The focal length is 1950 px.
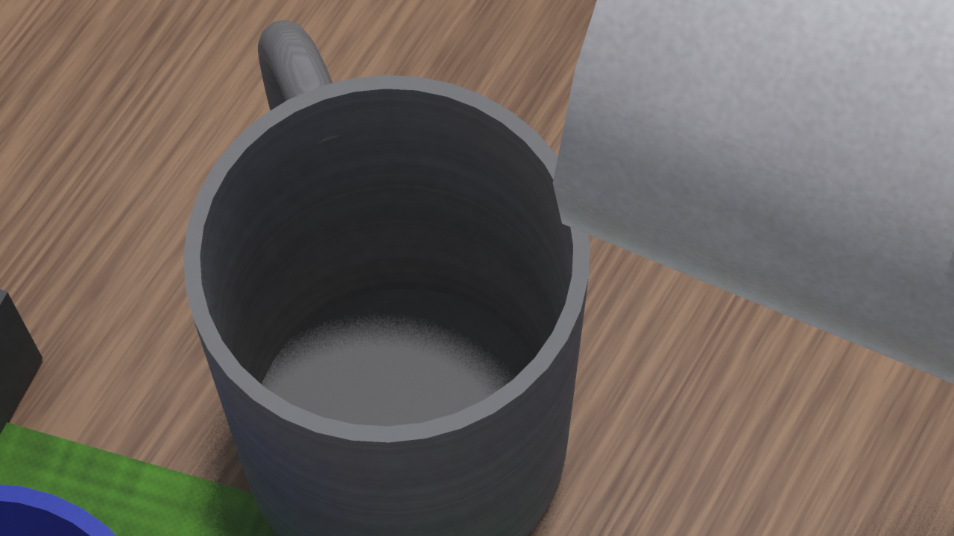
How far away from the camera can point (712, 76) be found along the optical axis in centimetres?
17.2

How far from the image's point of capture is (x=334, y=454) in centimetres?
34.8

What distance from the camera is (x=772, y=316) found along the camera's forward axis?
0.455 m

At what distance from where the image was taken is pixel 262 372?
439mm

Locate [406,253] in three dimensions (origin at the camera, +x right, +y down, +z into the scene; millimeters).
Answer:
(-16, -3, 434)

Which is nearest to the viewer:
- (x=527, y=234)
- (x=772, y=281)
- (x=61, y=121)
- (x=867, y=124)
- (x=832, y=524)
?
(x=867, y=124)

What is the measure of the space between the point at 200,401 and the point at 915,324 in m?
0.284

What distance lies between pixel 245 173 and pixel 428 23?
0.429 feet

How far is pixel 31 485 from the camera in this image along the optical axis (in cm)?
43.6

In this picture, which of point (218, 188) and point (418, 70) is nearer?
point (218, 188)

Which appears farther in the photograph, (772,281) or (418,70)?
(418,70)

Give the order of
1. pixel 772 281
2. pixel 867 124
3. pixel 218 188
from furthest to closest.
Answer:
pixel 218 188 → pixel 772 281 → pixel 867 124

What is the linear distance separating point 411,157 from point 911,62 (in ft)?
0.763

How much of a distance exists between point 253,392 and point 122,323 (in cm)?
12.0

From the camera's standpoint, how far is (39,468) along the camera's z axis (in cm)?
43.8

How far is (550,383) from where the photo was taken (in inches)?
13.98

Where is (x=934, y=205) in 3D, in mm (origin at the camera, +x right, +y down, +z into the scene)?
(40, -5, 170)

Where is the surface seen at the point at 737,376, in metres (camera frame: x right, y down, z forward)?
(0.060, 0.025, 0.449)

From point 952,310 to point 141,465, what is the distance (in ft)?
0.944

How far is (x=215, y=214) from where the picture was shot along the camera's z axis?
14.31 inches

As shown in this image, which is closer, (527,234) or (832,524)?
(527,234)

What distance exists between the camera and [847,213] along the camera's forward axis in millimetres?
175

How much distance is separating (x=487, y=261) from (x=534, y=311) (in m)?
0.015
